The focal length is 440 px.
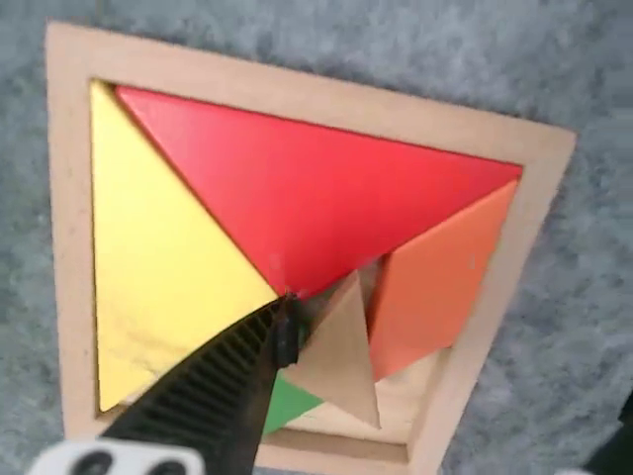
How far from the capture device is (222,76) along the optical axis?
10.0 cm

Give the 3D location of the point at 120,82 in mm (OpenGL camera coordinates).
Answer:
(-46, 35, -100)

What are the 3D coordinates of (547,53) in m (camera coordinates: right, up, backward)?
(0.053, 0.044, -0.107)

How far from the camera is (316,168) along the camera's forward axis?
107 mm

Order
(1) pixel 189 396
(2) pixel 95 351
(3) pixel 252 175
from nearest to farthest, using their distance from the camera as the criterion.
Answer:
(1) pixel 189 396 → (3) pixel 252 175 → (2) pixel 95 351

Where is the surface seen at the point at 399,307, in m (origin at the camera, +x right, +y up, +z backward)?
(0.020, -0.019, -0.123)

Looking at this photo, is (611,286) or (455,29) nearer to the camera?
(455,29)

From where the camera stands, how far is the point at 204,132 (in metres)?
0.104

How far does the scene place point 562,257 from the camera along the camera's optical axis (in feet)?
0.421

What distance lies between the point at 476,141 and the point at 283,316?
0.064 meters

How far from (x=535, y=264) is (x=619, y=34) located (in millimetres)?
62

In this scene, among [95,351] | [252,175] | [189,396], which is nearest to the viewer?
[189,396]

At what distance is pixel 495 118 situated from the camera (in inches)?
4.08

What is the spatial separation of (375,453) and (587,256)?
0.092 meters

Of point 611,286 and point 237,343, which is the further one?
point 611,286

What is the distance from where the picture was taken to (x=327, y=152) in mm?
106

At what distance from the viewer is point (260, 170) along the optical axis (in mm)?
108

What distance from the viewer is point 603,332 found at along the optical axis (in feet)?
0.454

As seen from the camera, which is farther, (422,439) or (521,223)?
(422,439)

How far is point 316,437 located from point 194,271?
7.5cm

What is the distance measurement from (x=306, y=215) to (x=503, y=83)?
0.058m

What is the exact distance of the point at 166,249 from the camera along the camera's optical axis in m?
0.116

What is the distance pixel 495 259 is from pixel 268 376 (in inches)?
2.57
